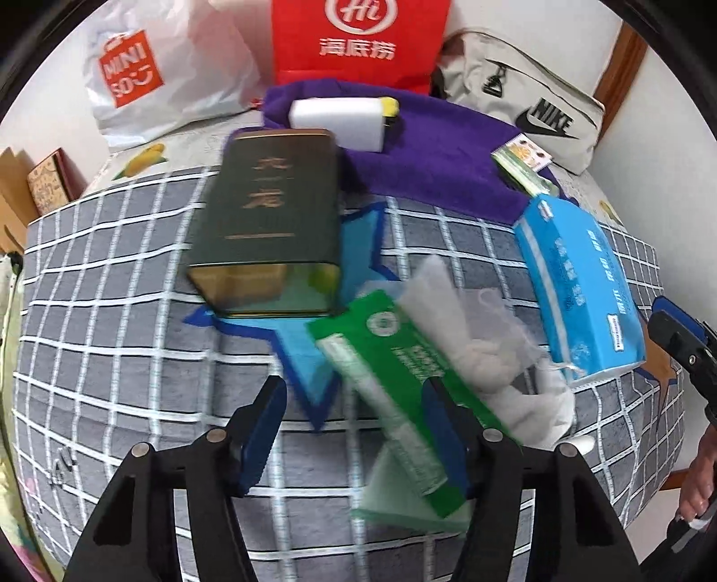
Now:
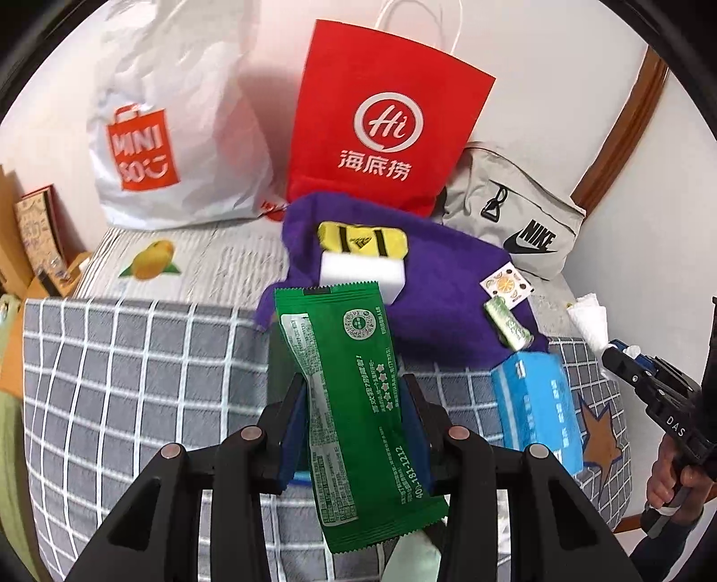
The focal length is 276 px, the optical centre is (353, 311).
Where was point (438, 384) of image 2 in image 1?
[441, 228]
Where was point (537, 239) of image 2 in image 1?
[552, 119]
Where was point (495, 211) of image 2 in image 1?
[498, 88]
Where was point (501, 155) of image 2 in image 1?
[493, 36]
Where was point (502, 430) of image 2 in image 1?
[535, 296]
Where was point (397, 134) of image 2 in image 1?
[372, 17]
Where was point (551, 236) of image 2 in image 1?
[568, 119]
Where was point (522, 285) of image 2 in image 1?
[540, 154]
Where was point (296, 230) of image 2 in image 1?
[276, 102]
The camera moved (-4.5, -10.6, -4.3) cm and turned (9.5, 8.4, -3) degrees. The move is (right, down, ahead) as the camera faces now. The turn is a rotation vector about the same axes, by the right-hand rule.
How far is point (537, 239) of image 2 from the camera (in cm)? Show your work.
Same point in image 1: (552, 119)
Lens distortion: too large to triangulate
Depth ≈ 40.0 cm
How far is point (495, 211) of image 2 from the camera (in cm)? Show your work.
Same point in image 1: (498, 88)
Lens distortion: too large to triangulate
Depth ≈ 38.2 cm
